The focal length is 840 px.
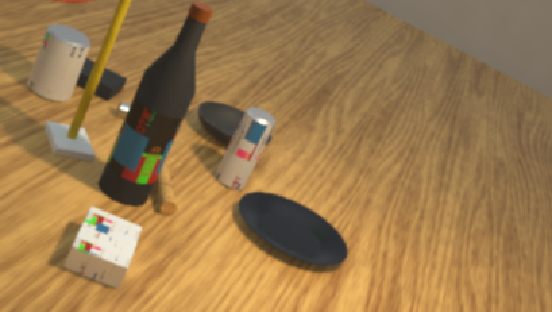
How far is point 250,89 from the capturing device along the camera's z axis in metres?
1.875

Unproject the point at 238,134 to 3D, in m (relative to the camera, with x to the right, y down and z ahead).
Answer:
(-0.062, -0.035, 1.357)

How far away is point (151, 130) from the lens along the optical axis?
1.140m

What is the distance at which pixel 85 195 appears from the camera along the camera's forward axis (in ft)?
3.815

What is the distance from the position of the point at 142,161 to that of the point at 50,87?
0.965 feet

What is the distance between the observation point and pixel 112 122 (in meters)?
1.409

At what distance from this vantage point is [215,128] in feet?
4.883

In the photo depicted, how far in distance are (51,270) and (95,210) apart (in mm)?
121

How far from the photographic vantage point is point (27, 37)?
1.567m

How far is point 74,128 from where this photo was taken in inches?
49.13

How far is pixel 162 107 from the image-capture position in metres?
1.127

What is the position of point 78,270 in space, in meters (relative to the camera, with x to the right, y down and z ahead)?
(-0.237, 0.138, 0.996)

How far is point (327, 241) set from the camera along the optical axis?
135.7 centimetres

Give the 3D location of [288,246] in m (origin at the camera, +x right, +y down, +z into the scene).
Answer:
(0.018, 0.140, 1.291)

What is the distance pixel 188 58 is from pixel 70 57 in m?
0.306
